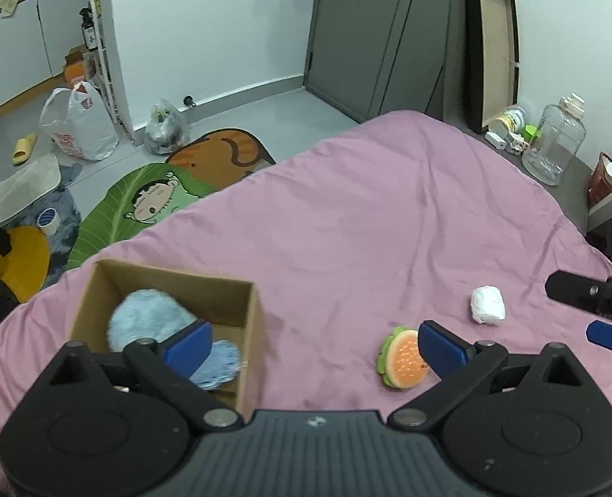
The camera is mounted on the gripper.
<question>The spot at column 89, row 54 vs the spot at column 458, row 268, which is nearer the lens? Format: JSON</question>
<answer>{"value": "spot at column 458, row 268"}</answer>
<question>Seen from the camera, which is farther off, the spot at column 529, row 289 or the spot at column 446, row 154? Format: JSON</question>
<answer>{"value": "spot at column 446, row 154"}</answer>
<question>What's the extra depth of the spot at column 497, row 218 beyond the spot at column 137, row 267 in inches? No need to be exact. Format: JSON</question>
<answer>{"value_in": 8}</answer>
<question>What's the z-distance of the spot at column 507, row 258 from the camera in inches? No need to be exact. Format: JSON</question>
<answer>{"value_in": 16}</answer>
